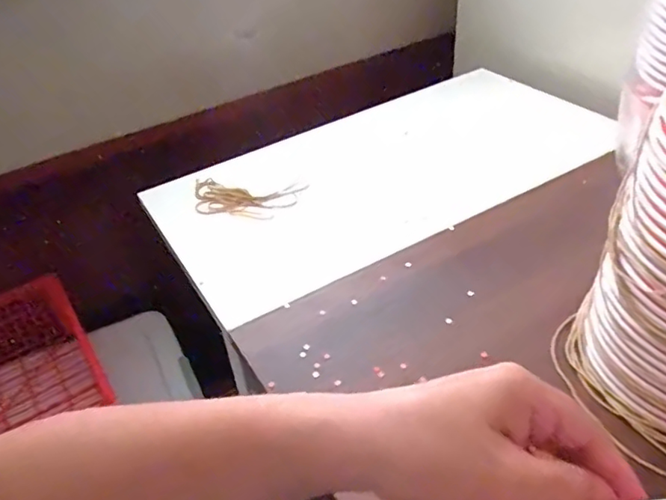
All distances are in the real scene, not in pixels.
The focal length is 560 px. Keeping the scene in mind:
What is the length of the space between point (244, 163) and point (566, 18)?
70.8 cm

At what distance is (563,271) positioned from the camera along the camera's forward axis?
54.1cm

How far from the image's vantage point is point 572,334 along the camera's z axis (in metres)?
0.481

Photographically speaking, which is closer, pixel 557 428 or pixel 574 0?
pixel 557 428

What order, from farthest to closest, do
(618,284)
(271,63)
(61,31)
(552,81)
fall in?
(271,63) > (552,81) > (61,31) > (618,284)

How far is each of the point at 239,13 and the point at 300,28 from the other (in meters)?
0.184

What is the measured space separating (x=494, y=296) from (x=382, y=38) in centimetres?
100.5

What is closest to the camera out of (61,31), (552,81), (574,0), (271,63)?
(61,31)

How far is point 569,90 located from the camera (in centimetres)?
114.8

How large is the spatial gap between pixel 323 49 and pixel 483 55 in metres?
0.388

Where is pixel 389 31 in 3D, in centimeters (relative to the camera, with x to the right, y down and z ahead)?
(13.3, -52.4, 136.0)

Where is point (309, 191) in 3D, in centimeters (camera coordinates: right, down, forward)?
(-3.0, -7.1, 68.8)

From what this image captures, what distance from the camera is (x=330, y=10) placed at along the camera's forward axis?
124.9 centimetres

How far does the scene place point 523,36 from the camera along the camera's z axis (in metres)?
1.099

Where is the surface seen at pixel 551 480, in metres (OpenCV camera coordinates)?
(0.089, 0.094, 0.235)

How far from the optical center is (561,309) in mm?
505

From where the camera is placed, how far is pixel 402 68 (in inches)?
44.28

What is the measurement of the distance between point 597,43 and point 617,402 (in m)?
0.875

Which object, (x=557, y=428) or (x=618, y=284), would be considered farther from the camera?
(x=618, y=284)

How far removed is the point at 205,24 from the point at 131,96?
0.203m

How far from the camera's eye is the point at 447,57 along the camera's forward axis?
1.143m

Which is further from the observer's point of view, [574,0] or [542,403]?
[574,0]

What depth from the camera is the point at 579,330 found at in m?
0.481
